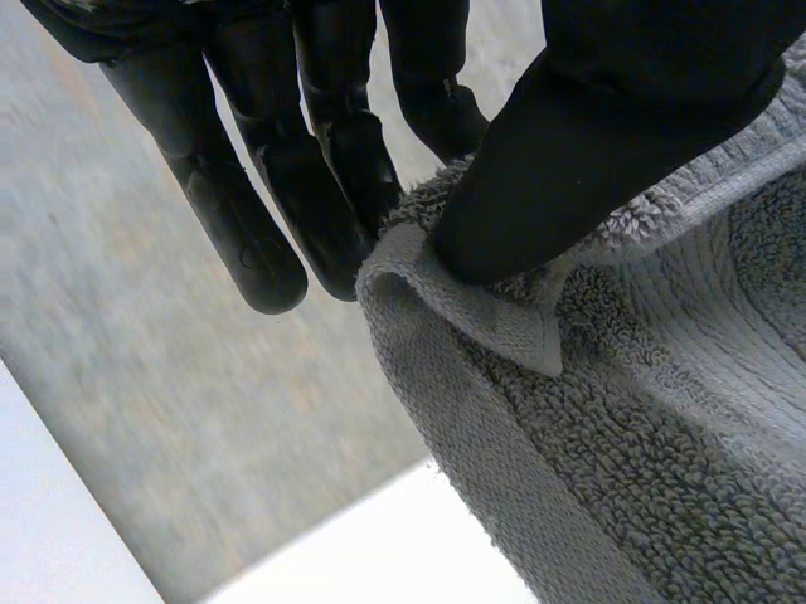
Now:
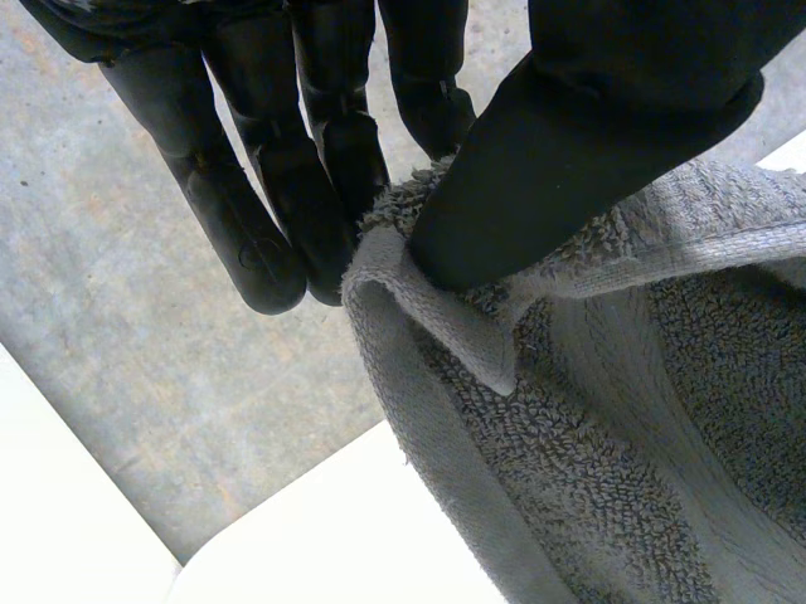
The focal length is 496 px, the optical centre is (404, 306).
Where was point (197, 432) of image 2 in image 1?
[205, 480]
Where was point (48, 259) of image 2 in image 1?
[69, 296]
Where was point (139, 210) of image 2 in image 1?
[164, 251]
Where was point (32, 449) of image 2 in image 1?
[35, 495]
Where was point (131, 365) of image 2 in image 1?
[143, 407]
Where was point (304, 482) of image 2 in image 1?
[312, 539]
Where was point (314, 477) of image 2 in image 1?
[323, 535]
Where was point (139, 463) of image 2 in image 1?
[143, 510]
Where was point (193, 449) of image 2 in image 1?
[200, 498]
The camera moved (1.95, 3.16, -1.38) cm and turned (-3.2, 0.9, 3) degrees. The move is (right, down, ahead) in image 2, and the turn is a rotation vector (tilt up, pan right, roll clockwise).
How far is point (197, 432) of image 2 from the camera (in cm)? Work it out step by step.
In image 1: (205, 480)
Lens distortion: small
Without the rotation = (205, 480) rotated by (3.2, -0.9, -3) degrees = (208, 461)
Parallax in y = 461 - 432 = 29 px
Pixels from centre = 461 - 306 = 155 px
Depth = (focal length * move down - pixels from centre * move ahead) / parallax = (496 * 3.16 - 155 * (-1.38)) / 29 = (1567.36 - (-213.9)) / 29 = 1781.26 / 29 = 61.4 cm
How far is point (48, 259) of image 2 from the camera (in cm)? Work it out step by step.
In image 1: (69, 296)
Lens distortion: small
Without the rotation = (69, 296) rotated by (3.2, -0.9, -3) degrees = (56, 286)
Parallax in y = 286 - 259 = 27 px
Pixels from centre = 286 - 306 = -20 px
Depth = (focal length * move down - pixels from centre * move ahead) / parallax = (496 * 3.16 - (-20) * (-1.38)) / 27 = (1567.36 - 27.6) / 27 = 1539.76 / 27 = 57.0 cm
